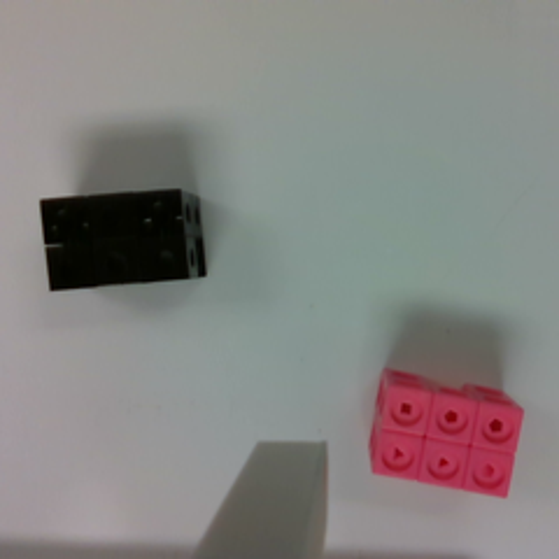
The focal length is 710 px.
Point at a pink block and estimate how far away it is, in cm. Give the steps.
Position in the image: (490, 469)
Edges: (469, 468), (510, 476)
Apparent size = √((510 - 469)² + (476 - 468)²) = 42 px
Real size ≈ 1.8 cm
Distance = focal length × real size / apparent size = 710 × 1.8 / 42 = 30.4 cm
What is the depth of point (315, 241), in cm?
33.8
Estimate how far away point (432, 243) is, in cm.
33.9
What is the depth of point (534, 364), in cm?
34.4
